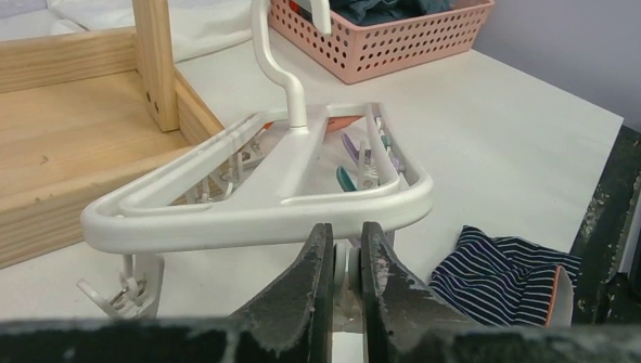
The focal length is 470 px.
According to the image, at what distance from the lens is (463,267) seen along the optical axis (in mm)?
387

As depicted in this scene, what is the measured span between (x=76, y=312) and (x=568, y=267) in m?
0.397

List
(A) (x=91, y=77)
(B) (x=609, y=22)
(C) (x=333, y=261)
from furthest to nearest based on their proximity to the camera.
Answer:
(B) (x=609, y=22) → (A) (x=91, y=77) → (C) (x=333, y=261)

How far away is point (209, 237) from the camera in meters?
0.158

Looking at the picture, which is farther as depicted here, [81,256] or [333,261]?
[81,256]

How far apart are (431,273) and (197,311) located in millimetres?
189

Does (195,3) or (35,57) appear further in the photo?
(195,3)

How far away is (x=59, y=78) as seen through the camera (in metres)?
0.511

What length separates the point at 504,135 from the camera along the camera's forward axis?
569 mm

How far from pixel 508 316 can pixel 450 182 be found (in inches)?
6.72

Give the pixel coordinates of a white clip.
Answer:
(344, 260)

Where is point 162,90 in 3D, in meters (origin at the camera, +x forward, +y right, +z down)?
(0.444, -0.146, -0.085)

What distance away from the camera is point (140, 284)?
193mm

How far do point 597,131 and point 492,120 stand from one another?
0.157 meters

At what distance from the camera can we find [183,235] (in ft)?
0.521

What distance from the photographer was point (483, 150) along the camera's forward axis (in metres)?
0.538

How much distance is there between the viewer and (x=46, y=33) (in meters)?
0.597

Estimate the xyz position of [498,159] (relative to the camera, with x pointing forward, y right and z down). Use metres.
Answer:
(0.531, 0.207, -0.025)
